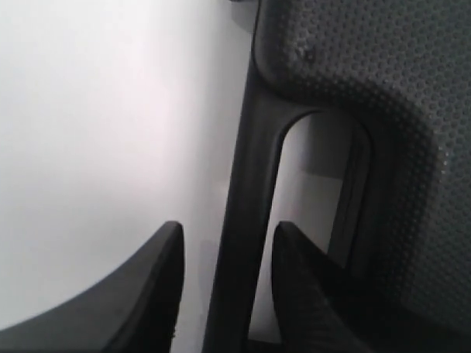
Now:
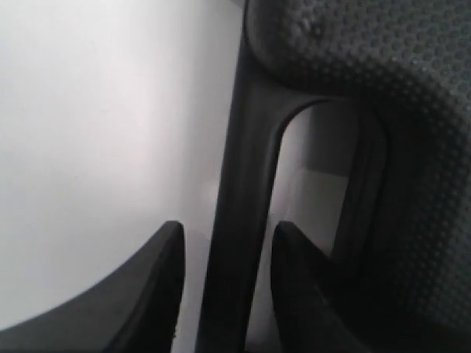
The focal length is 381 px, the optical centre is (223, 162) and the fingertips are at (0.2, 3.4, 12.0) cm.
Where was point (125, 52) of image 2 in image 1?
[145, 67]
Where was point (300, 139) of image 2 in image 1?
[300, 145]
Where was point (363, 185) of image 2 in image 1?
[353, 184]
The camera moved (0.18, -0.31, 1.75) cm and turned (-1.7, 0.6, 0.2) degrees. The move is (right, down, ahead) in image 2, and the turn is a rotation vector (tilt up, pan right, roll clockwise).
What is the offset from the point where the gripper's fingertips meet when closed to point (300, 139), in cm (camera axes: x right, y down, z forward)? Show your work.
Same point in image 1: (300, 145)
Lens distortion: small
Without the rotation = (300, 145) rotated by (1.7, -0.6, -0.2) degrees = (296, 133)
Shift in y = 133 - 139 = -6 px, too small to triangulate
Depth ≈ 13.4 cm
Right of the camera = (x - centre x) × depth / focal length = (300 - 223) × 13.4 / 381 = 2.7 cm
Down from the camera = (y - centre y) × depth / focal length = (139 - 162) × 13.4 / 381 = -0.8 cm
From the fingertips = (right, down, depth) - fingertips = (2.7, -0.8, 13.4) - (0.2, 3.4, 12.0) = (2.5, -4.2, 1.4) cm
Would closing now pinch that exact spot? no
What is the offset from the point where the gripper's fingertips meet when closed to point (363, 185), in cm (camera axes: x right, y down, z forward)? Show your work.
Same point in image 1: (353, 184)
Lens distortion: small
Without the rotation = (353, 184) rotated by (1.7, -0.6, -0.2) degrees = (348, 172)
Shift in x = 348 - 363 = -15 px
Pixels from centre = 348 - 223 = 125 px
Depth = (focal length × move right - pixels from centre × move ahead) / shift = (381 × 0.18 - 125 × 1.75) / (-15) = (68.58 - 218.75) / (-15) = -150.17 / (-15) = 10.0 cm
Right of the camera = (x - centre x) × depth / focal length = (363 - 223) × 10.0 / 381 = 3.7 cm
Down from the camera = (y - centre y) × depth / focal length = (185 - 162) × 10.0 / 381 = 0.6 cm
From the fingertips = (right, down, depth) - fingertips = (3.7, 0.6, 10.0) - (0.2, 3.4, 12.0) = (3.5, -2.8, -2.0) cm
Would closing now pinch that exact spot? no
